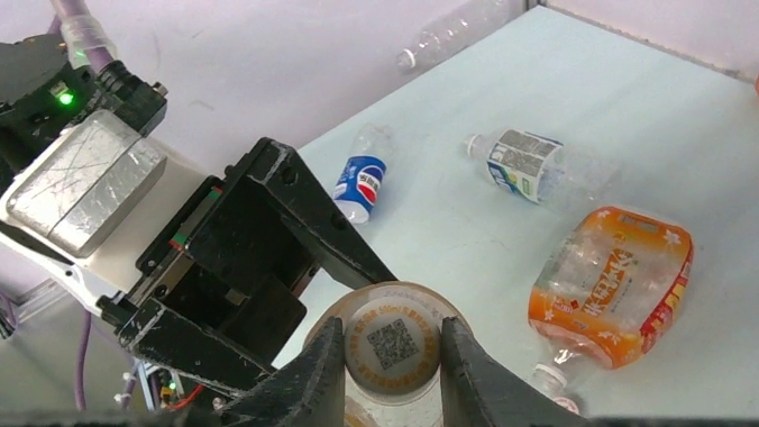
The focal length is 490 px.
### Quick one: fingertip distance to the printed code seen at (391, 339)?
Estimated at 0.013 metres.

